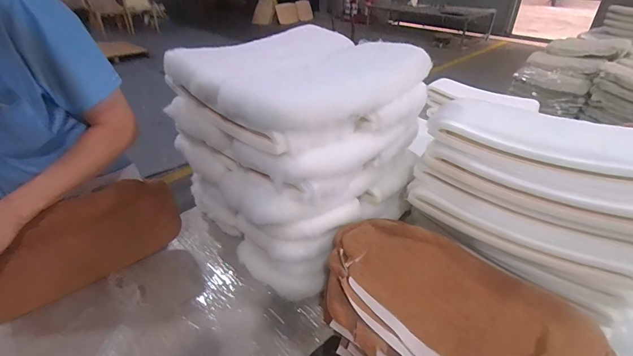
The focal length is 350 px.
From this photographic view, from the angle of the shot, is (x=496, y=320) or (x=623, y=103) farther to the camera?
(x=623, y=103)

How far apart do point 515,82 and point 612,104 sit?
57.3 centimetres

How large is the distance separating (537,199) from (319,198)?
0.461m

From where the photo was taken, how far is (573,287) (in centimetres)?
68.4

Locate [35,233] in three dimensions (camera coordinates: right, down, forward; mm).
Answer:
(-562, 111, 694)

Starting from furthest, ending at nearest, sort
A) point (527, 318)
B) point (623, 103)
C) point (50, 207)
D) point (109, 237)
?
point (623, 103) → point (109, 237) → point (50, 207) → point (527, 318)

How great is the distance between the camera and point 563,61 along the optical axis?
2171mm

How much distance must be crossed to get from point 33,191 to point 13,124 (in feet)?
0.486

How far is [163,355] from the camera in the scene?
2.276ft

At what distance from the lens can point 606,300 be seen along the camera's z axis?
645mm

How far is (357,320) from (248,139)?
15.05 inches

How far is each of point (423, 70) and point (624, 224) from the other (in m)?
0.477

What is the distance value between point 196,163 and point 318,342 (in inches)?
19.82

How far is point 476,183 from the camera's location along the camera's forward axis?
0.777 metres

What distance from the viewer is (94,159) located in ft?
2.383

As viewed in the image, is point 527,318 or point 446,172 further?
point 446,172

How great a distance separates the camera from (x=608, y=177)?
0.644 m

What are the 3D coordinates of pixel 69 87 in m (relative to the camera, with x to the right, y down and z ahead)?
(-0.501, -0.184, 0.701)

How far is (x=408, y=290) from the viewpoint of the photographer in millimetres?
668

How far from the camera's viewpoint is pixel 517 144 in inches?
28.48

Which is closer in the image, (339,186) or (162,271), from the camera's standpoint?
(339,186)

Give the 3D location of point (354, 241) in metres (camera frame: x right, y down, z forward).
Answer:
(0.078, 0.130, 0.715)

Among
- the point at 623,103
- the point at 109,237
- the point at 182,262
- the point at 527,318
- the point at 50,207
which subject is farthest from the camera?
the point at 623,103
